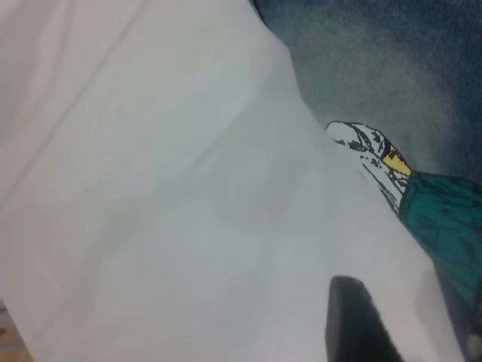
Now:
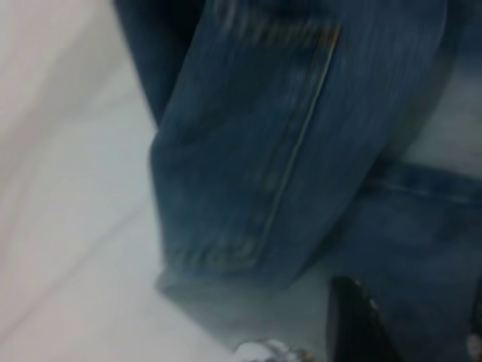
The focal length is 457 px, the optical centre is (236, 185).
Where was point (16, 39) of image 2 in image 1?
out of view
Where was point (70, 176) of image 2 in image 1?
[99, 35]
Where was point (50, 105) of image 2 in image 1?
out of view
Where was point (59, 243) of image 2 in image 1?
[91, 99]
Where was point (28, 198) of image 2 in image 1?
[62, 59]
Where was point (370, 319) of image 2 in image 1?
on the gripper
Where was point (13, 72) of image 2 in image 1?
out of view
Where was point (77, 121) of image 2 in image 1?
out of view
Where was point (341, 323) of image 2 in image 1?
on the gripper
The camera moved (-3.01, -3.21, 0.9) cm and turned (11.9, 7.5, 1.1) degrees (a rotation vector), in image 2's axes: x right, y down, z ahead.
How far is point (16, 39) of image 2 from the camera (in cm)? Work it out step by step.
Same point in image 1: out of view, so can't triangulate
Depth ≈ 43.0 cm
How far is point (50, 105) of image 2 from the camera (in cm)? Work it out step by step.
Same point in image 1: out of view, so can't triangulate
Depth ≈ 38.3 cm
